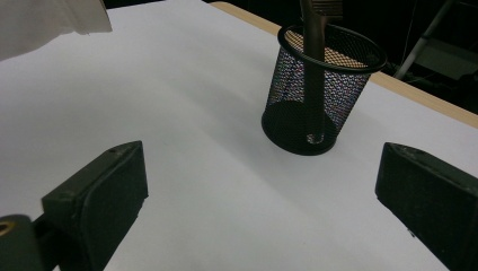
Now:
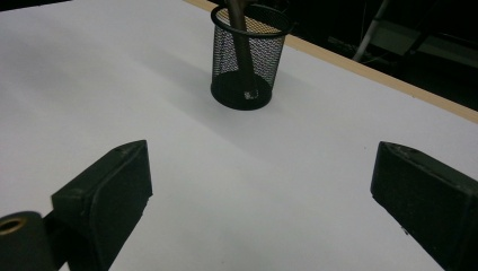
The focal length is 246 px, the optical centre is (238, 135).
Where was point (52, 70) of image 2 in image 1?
[80, 89]
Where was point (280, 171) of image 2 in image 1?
[356, 251]
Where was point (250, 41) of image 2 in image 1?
[325, 74]
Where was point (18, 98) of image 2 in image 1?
[38, 123]
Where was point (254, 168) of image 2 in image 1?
[321, 245]
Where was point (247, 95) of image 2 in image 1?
[309, 138]
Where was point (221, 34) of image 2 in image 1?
[288, 63]
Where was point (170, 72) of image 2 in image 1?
[211, 98]
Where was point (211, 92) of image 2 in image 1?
[262, 127]
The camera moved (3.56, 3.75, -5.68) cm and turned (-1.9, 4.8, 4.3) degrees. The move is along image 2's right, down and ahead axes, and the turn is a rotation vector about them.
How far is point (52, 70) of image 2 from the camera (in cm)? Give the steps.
Match in image 1: (80, 89)
Lens distortion: small
Corrected for the turn = (80, 89) rotated by (1.9, -4.8, -4.3) degrees = (44, 91)
Parallax in y = 91 - 70 = 21 px
Pixels from centre = 91 - 135 = -44 px
Depth = (focal length × move down - pixels from centre × move ahead) / parallax = (246 × 3.75 - (-44) × (-5.68)) / 21 = (922.5 - 249.92) / 21 = 672.58 / 21 = 32.0 cm
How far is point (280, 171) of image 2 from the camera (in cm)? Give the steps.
Match in image 1: (356, 251)
Lens distortion: small
Corrected for the turn = (356, 251) rotated by (1.9, -4.8, -4.3) degrees = (338, 229)
Parallax in x = 338 - 280 = 58 px
Pixels from centre = 338 - 238 = 100 px
Depth = (focal length × move right - pixels from centre × move ahead) / parallax = (246 × 3.56 - 100 × (-5.68)) / 58 = (875.76 - (-568)) / 58 = 1443.76 / 58 = 24.9 cm
